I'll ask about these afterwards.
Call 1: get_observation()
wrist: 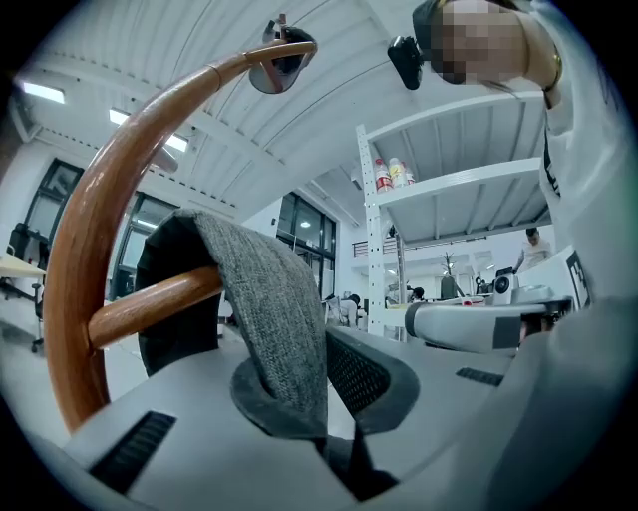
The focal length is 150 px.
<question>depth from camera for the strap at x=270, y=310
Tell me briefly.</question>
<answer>0.07 metres from the camera.</answer>
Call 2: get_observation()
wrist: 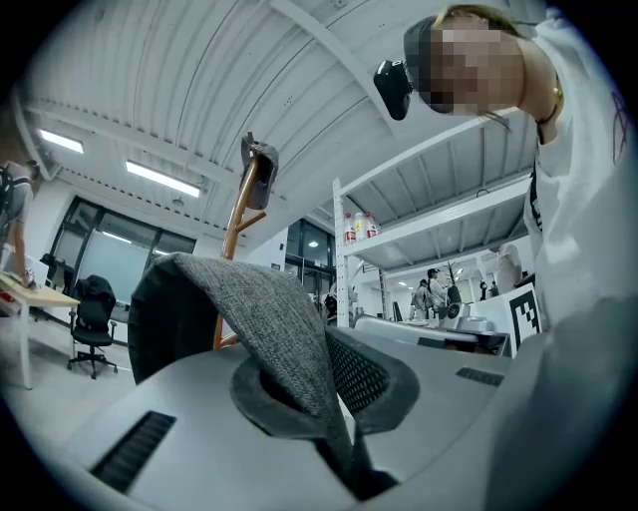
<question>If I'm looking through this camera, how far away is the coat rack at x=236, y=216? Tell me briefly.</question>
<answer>The camera is 0.37 metres from the coat rack at x=236, y=216.</answer>
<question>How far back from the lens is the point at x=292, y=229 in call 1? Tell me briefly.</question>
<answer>Estimated at 4.95 metres.</answer>
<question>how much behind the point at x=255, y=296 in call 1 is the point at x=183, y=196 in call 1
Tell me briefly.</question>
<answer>Roughly 2.32 metres.</answer>
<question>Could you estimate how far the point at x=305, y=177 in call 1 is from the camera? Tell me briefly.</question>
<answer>Depth: 2.15 metres.</answer>
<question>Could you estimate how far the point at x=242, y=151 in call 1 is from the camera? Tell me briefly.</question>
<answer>I'd say 1.59 metres.</answer>
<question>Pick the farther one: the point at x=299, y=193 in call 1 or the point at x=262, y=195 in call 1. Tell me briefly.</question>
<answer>The farther one is the point at x=299, y=193 in call 1.</answer>
